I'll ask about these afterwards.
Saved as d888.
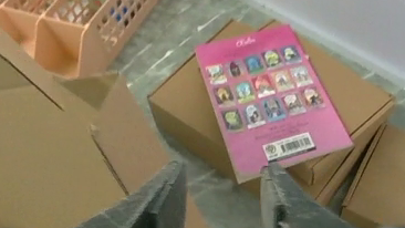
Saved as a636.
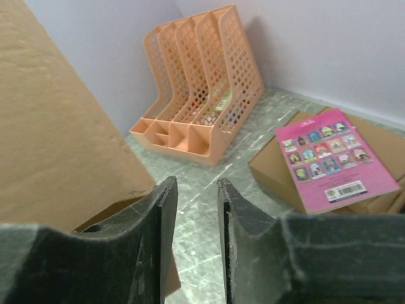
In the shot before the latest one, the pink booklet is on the right.
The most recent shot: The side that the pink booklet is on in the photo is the right.
